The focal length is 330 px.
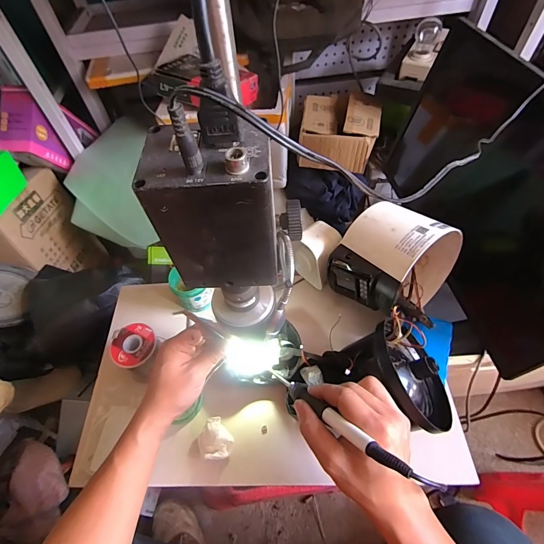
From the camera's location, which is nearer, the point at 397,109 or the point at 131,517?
the point at 131,517

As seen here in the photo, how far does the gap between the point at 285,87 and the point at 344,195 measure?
0.335 m

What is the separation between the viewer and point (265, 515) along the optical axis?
75.4cm

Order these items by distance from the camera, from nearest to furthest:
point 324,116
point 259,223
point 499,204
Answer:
1. point 259,223
2. point 324,116
3. point 499,204

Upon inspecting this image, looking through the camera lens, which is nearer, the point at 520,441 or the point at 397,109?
the point at 520,441

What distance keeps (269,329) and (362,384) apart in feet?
0.377

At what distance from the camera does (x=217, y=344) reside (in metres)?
0.401

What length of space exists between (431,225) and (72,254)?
97.7 centimetres

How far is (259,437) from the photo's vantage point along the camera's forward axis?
42.7 cm

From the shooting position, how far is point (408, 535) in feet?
0.947

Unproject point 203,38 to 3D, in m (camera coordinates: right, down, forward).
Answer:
(-0.027, -0.092, 0.128)

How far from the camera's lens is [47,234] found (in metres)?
0.883

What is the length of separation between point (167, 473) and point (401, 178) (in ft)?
3.098

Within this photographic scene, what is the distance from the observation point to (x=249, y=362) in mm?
580

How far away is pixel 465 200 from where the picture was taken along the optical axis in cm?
110.2

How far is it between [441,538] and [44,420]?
925 millimetres

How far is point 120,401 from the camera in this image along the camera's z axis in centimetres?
45.9

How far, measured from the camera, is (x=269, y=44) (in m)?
0.828

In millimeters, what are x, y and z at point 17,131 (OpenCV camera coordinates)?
(-635, -349, 782)

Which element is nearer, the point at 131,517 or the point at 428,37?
the point at 131,517

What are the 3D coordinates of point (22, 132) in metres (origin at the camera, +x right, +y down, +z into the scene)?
(-0.622, -0.349, 0.785)

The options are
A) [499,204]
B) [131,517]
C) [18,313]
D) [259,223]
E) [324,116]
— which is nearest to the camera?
[259,223]

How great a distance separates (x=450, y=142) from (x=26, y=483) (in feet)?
4.347
